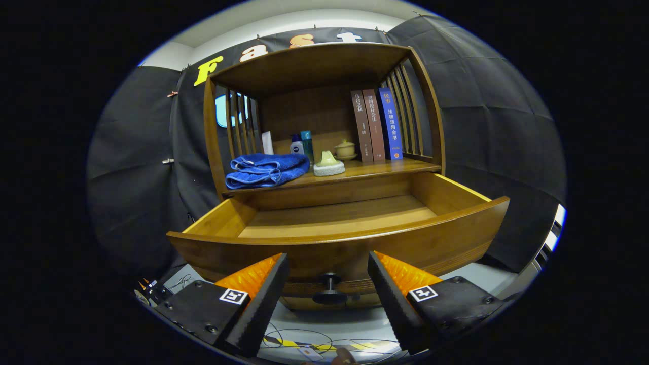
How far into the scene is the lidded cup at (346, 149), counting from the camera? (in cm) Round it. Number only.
56
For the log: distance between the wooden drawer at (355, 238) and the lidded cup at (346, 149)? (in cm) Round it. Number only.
47
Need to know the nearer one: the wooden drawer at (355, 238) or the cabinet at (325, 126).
wooden drawer
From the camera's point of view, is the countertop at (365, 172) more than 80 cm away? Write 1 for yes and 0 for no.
0
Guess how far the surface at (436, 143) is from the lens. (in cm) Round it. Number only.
31
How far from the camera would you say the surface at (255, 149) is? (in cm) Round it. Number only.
56
